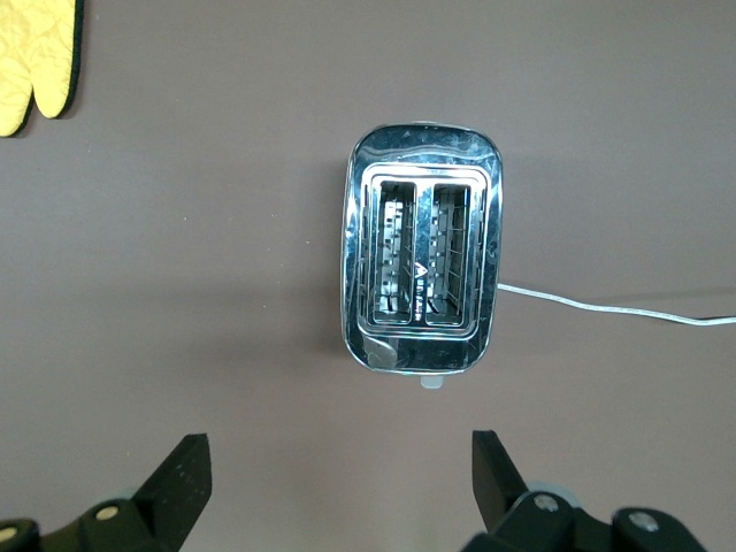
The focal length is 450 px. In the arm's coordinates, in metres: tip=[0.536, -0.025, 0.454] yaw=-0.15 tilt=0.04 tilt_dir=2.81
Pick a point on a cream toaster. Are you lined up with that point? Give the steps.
Cream toaster: pixel (422, 275)
Spot straight below the gripper: (368, 307)
Offset right in the picture: about 0.053 m
Offset up in the picture: about 0.032 m
Picture right, in the arm's axes = (cos(yaw), sin(yaw)) = (cos(-0.15), sin(-0.15)) = (0.989, -0.149)
Picture up, in the arm's axes = (-sin(yaw), cos(yaw)) = (0.149, 0.989)
Move = offset right * picture right + offset up * picture up = 0.053 * (0.989, -0.149) + 0.032 * (0.149, 0.989) = (0.057, 0.024) m
Target = tip + move = (0.536, -0.025) + (0.057, 0.024) = (0.593, -0.001) m
Distance to move = sqrt(0.057^2 + 0.024^2) = 0.062 m
Lined up (within 0.02 m)? 0.062 >= 0.02, so no
